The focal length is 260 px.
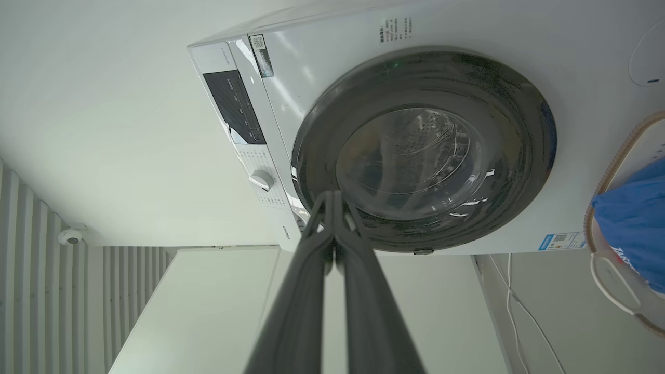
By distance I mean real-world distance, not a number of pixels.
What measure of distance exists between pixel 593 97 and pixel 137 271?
2.60m

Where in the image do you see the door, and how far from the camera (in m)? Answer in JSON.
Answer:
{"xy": [519, 130], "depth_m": 0.413}

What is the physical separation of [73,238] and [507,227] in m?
2.54

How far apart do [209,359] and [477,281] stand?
1.39 metres

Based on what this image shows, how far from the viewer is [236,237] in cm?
165.3

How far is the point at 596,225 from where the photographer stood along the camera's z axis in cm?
46.1

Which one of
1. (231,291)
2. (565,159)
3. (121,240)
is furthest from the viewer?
(121,240)

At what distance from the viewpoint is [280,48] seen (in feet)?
1.32

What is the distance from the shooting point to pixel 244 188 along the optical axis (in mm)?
1356

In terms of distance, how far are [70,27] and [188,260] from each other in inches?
53.14

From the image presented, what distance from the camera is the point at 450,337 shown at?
1.15m

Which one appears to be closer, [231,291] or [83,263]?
[231,291]

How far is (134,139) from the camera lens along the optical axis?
122.6 cm

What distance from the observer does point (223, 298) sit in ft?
4.72

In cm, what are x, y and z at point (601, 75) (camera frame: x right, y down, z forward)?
(42.3, -16.7, 37.7)

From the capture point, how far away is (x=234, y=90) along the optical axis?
1.523 feet

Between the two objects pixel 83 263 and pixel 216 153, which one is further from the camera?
pixel 83 263

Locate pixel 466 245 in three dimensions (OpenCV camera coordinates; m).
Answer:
(0.356, 0.163, 0.664)
